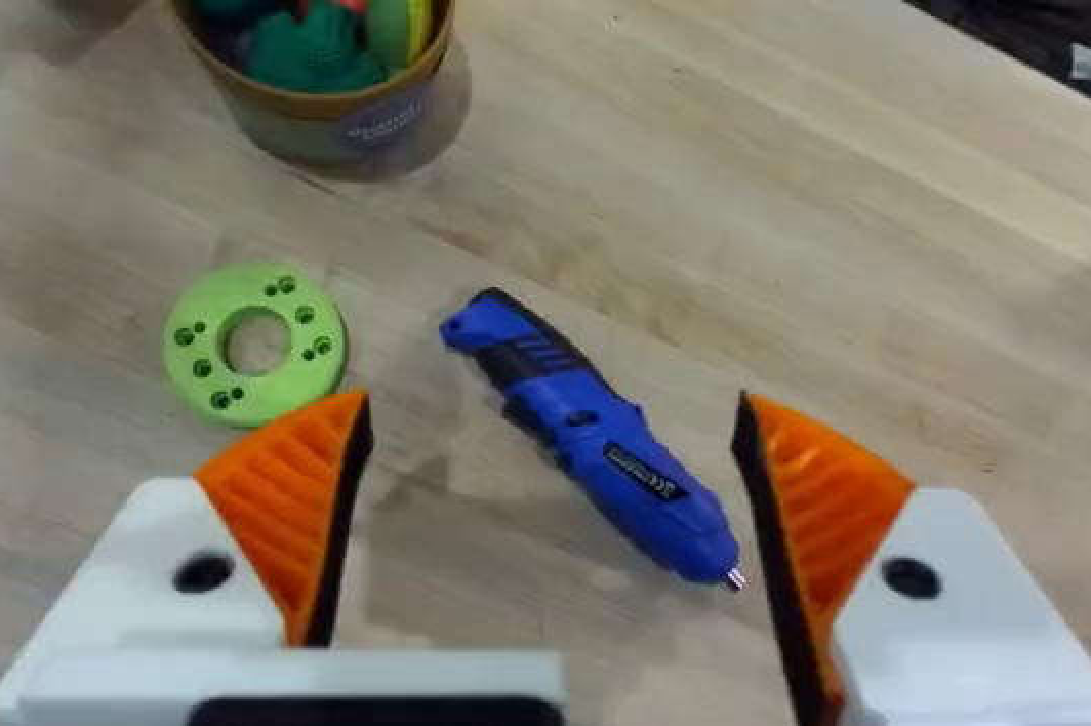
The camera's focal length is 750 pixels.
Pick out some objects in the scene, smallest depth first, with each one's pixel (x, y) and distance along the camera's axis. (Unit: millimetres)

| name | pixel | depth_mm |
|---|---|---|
| teal toy | [318, 54] | 383 |
| brown bucket | [286, 124] | 383 |
| blue electric screwdriver | [601, 439] | 397 |
| green plastic ring | [197, 325] | 400 |

